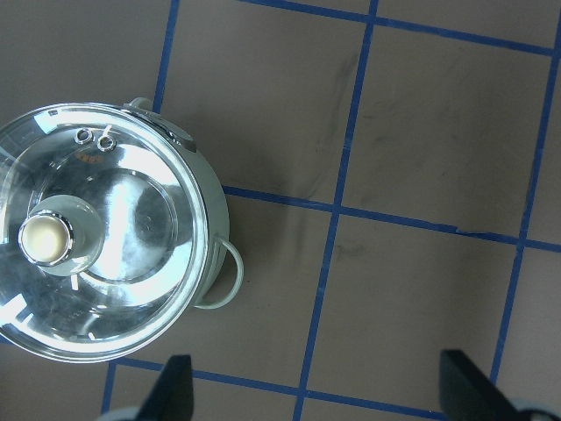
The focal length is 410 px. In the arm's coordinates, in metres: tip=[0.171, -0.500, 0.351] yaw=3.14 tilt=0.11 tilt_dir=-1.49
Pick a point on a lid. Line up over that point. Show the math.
Lid: pixel (103, 230)
Going straight down, the gripper lands at: (296, 261)
Offset right in the picture ≈ -0.169 m
Offset up in the picture ≈ 0.047 m
Picture right, in the arm's axes = (cos(yaw), sin(yaw)) = (cos(3.14), sin(3.14)) = (-1.000, 0.002)
Picture up, in the arm's axes = (-sin(yaw), cos(yaw)) = (-0.002, -1.000)
Move = offset right × picture right + offset up × picture up = -0.169 × (-1.000, 0.002) + 0.047 × (-0.002, -1.000) = (0.169, -0.047) m
Goal = tip + move = (0.171, -0.500) + (0.169, -0.047) = (0.340, -0.547) m
Distance to move = √(0.169² + (-0.047)²) = 0.175 m
Lined up to begin with (within 0.02 m)? 0.175 ≥ 0.02, so no
